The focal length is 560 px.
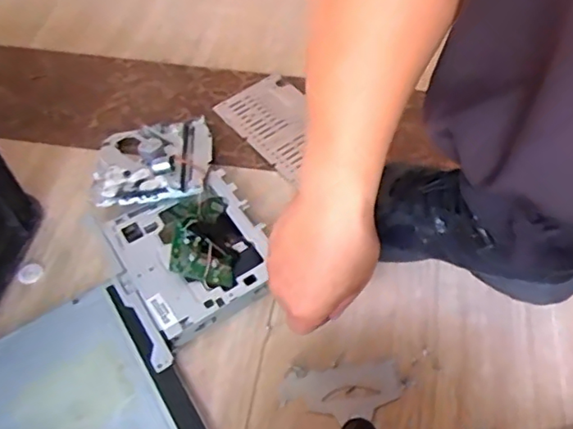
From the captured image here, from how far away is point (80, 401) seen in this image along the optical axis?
463 millimetres

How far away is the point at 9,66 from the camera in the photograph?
72.3 cm

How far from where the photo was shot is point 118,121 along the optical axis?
25.45 inches

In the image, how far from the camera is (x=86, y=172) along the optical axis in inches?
23.84

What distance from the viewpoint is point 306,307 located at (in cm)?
40.2

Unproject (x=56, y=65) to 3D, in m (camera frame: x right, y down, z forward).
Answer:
(-0.287, -0.187, 0.720)

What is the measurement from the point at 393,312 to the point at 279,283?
0.140 m

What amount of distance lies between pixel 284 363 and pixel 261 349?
0.082 ft

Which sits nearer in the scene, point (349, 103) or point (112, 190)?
point (349, 103)

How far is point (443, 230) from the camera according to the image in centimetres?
46.8

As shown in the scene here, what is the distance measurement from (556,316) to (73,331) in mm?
428

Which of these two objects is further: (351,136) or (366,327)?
(366,327)

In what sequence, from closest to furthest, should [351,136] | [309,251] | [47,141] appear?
[351,136]
[309,251]
[47,141]

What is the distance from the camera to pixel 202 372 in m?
0.480

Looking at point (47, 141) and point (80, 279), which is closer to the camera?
point (80, 279)

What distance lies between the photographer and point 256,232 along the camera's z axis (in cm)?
51.8

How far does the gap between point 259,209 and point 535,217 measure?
0.270 meters

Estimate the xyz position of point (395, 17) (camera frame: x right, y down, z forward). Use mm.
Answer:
(61, -110, 311)

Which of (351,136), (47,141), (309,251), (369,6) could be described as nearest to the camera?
(369,6)

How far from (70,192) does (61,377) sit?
0.196 metres

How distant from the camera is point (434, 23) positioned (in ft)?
1.028

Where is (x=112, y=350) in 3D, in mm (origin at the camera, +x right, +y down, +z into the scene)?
(-147, 116, 485)

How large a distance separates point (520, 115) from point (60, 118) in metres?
0.537
